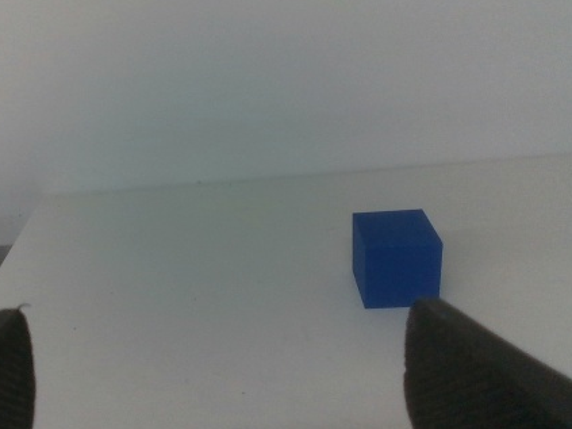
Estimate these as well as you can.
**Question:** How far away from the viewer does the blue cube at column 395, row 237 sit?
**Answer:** 40.5 centimeters.

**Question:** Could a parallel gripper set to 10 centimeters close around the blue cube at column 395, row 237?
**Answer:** Yes.

